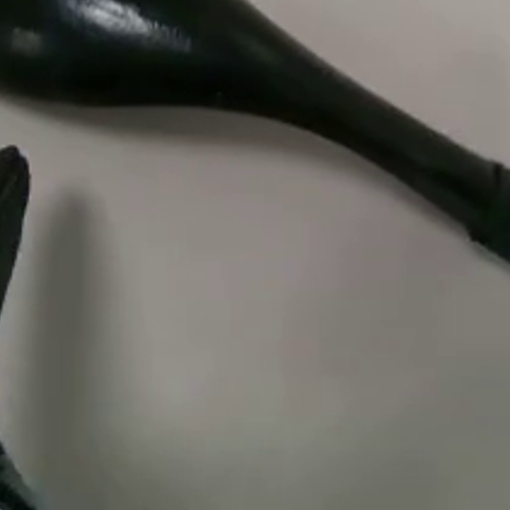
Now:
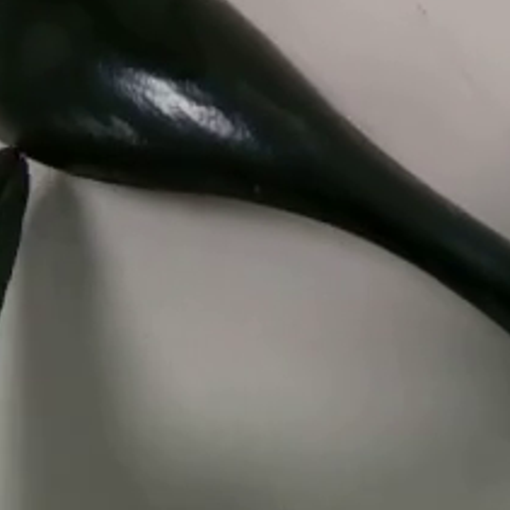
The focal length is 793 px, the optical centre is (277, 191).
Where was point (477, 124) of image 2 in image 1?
out of view
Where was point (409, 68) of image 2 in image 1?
out of view
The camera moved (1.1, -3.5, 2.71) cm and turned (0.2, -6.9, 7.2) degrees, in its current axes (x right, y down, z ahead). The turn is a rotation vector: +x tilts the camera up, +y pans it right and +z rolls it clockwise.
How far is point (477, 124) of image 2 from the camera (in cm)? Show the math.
Match in image 1: out of view, so can't triangulate
Depth by eye ~ 12.2 cm
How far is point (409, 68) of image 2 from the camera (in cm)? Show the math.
Match in image 1: out of view, so can't triangulate
Depth by eye ~ 12.3 cm
